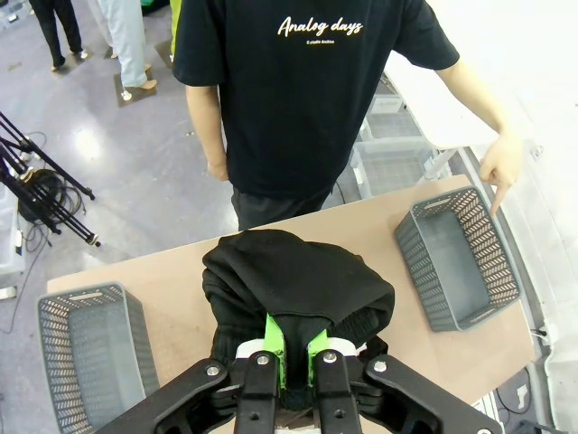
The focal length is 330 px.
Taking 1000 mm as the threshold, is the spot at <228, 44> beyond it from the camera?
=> no
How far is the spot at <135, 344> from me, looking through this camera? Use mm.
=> 532 mm
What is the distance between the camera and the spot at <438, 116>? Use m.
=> 0.974 m
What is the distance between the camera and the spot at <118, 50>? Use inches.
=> 62.0 in
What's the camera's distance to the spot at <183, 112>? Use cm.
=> 195.9 cm
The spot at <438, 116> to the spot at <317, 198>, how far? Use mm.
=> 505 mm
